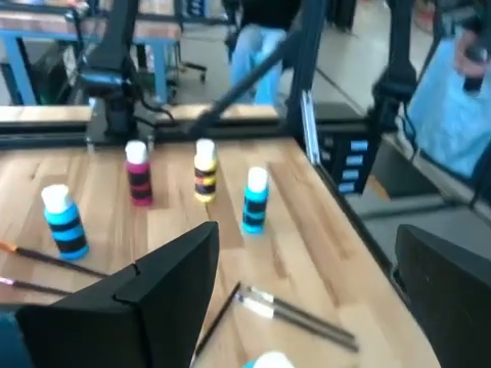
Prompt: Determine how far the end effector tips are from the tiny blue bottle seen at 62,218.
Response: 15.1 inches

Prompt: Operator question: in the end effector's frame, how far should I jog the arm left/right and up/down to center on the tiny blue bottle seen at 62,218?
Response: 10.5 inches to the left and 4.4 inches down

